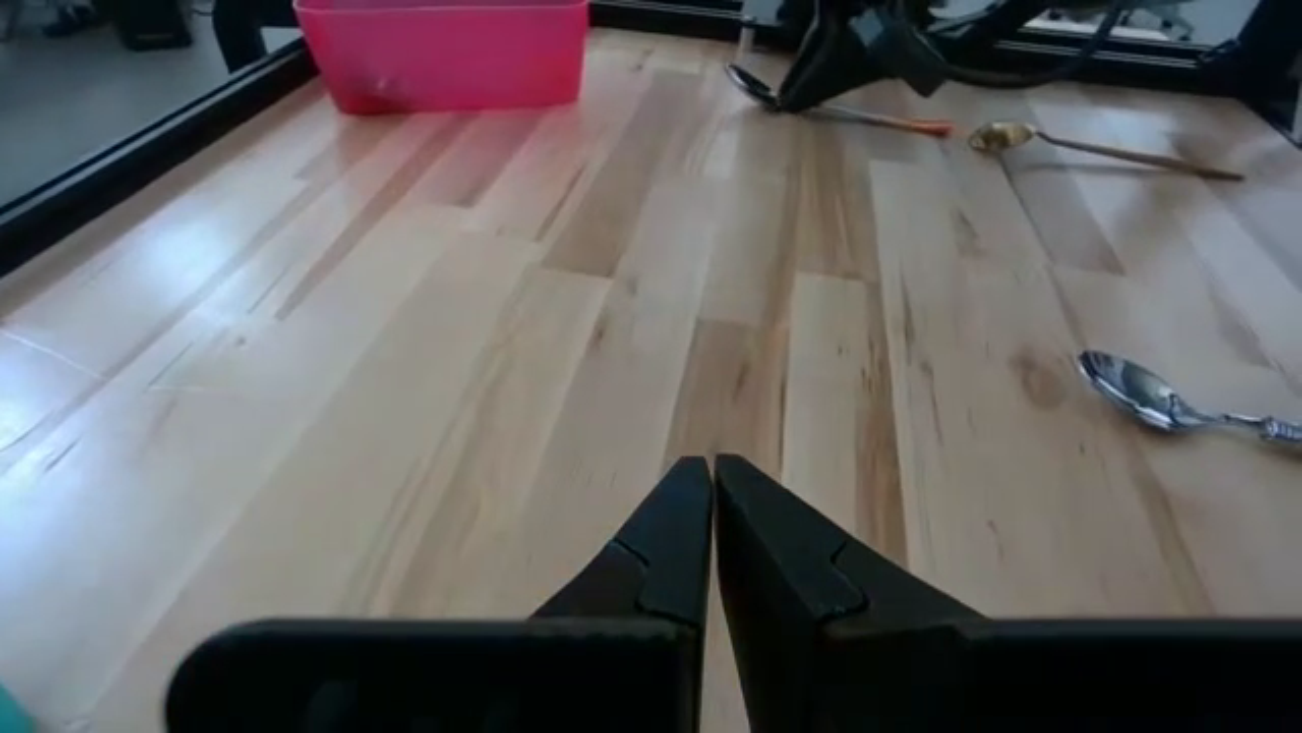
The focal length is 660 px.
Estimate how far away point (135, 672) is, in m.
0.182
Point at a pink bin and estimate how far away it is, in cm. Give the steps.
Pixel: (413, 53)
Edge pixels: (314, 57), (582, 57)
Span in pixels = 582 - 314 = 268 px
Actual span ≈ 17.2 cm
Distance = focal length · actual span / span in pixels = 660 · 17.2 / 268 = 42.4 cm
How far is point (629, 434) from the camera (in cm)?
25.3
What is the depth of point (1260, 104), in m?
0.531
